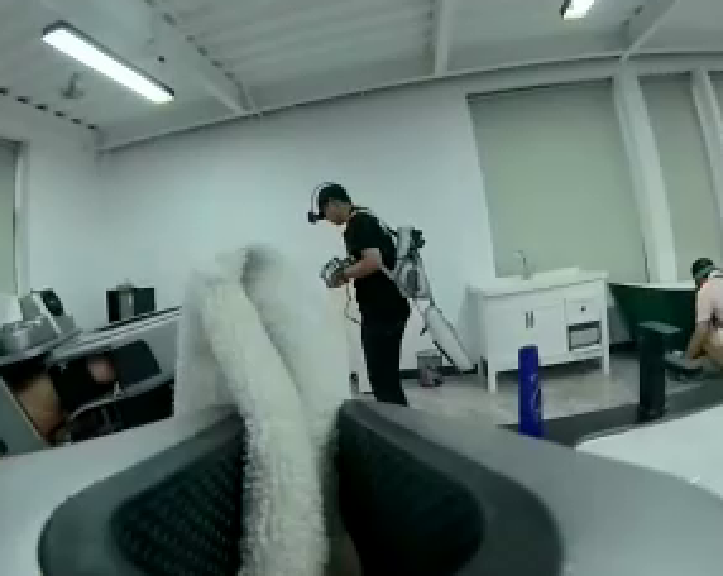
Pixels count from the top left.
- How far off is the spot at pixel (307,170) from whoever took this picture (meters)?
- Approximately 3.560 meters.
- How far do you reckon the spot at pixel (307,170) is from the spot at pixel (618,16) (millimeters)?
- Approximately 3304 millimeters.
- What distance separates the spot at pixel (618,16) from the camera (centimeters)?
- Approximately 261.7 centimeters.
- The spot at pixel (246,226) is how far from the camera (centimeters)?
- Approximately 368.8 centimeters.
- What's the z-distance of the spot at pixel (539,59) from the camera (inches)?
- Approximately 118.2 inches.
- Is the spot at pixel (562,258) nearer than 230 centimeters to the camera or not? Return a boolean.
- False
